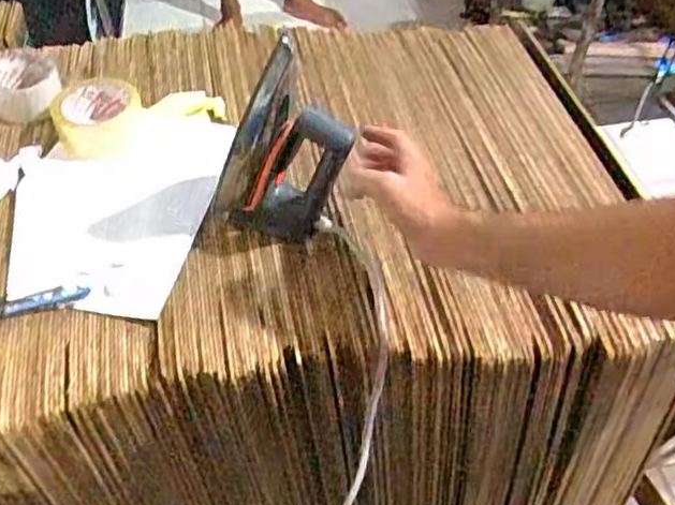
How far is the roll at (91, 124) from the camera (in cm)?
85.1
